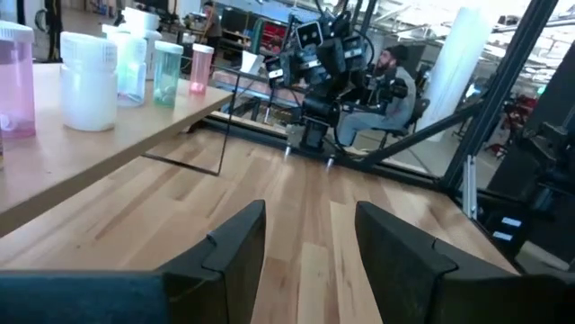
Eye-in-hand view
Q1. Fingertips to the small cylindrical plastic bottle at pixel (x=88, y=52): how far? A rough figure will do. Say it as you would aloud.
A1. Eighteen centimetres

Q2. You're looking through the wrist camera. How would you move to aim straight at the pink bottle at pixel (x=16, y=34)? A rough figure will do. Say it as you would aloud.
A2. Left sixteen centimetres, up seven centimetres

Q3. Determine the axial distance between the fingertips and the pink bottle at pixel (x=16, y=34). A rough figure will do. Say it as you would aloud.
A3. Eight centimetres

